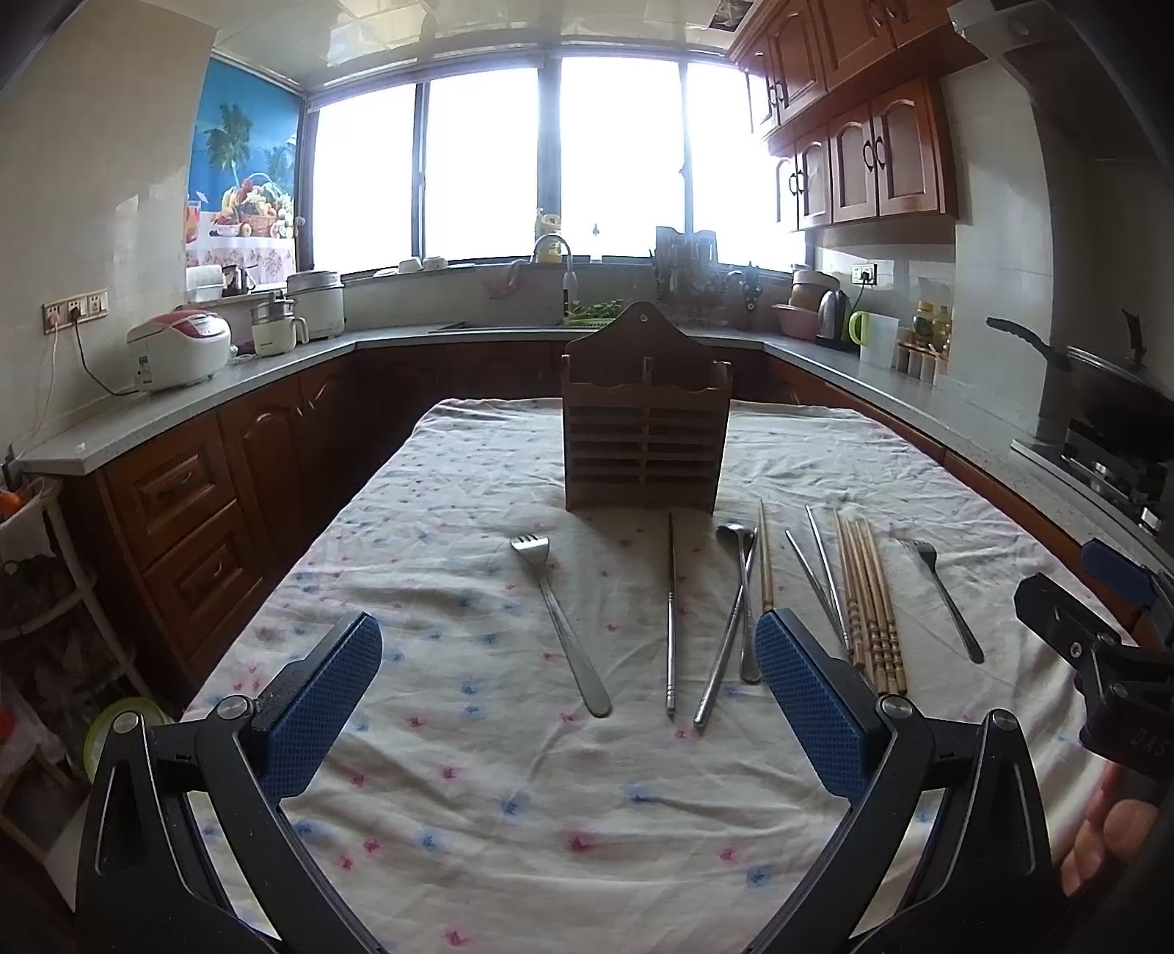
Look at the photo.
If the camera's view of one object were obstructed by the other after lining them up, which would be getting obstructed, the fork near (562, 624) or the kettle near (833, 316)?
the kettle
Would it be correct to say the kettle near (833, 316) sits farther from the lens than the metal chopstick near (671, 617)?
yes
Which side of the kettle near (833, 316) is the inner side, facing the sink tap near (570, 280), in the image, left or right?
left
